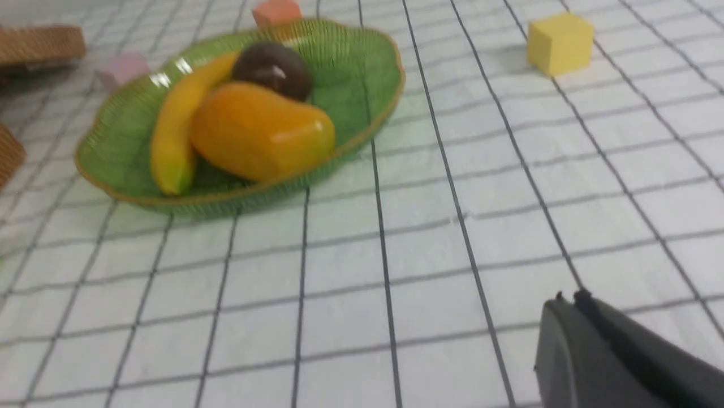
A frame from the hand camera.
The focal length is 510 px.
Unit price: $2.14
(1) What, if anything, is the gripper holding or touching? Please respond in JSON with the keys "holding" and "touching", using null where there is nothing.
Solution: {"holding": null, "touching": null}
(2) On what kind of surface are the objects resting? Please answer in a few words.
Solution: A white surface with a dark grid
(3) Work out how far the point at (x=7, y=187) is from the camera's viewpoint.
Solution: 42.1 cm
(4) Camera distance of the plate at (x=362, y=85)?
Solution: 41.8 cm
(5) Which is at less depth: the point at (x=255, y=126) or the point at (x=186, y=59)?
Solution: the point at (x=255, y=126)
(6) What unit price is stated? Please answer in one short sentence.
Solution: The stated unit price is $2.14.
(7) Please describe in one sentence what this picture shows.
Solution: The picture shows a green dish holding a yellow banana-shaped item, a rounded orange item and a dark round item on a white surface with dark grid lines, with a few small coloured blocks nearby and part of a dark gripper in the lower right corner.
(8) Calculate the distance from the point at (x=255, y=126) to the plate at (x=362, y=85).
Solution: 13.4 cm
